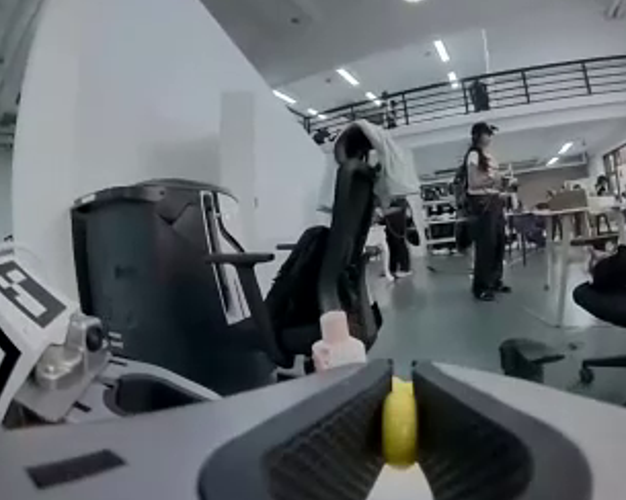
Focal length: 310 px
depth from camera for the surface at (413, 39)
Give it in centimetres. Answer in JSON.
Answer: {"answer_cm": 458.7}
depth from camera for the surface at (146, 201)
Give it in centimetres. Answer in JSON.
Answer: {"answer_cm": 120.5}
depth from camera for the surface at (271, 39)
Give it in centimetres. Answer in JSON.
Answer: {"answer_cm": 561.6}
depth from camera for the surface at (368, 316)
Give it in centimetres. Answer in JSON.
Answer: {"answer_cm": 110.7}
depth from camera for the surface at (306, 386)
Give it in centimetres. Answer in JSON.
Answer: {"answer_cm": 9.7}
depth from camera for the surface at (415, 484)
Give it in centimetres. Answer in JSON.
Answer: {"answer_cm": 32.2}
